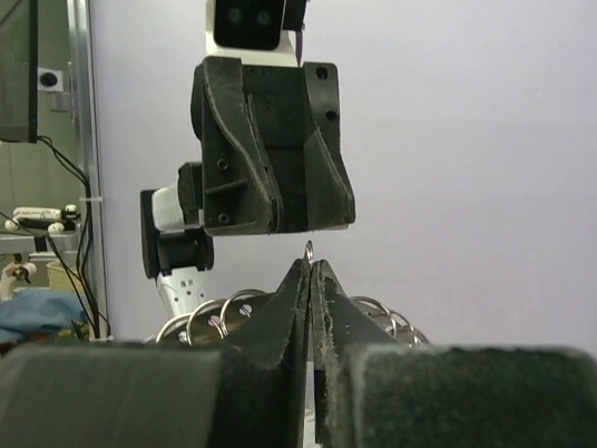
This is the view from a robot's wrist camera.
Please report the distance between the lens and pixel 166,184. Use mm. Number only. 785
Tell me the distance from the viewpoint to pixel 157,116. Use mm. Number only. 763
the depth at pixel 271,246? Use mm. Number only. 818
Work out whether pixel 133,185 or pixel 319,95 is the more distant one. pixel 133,185
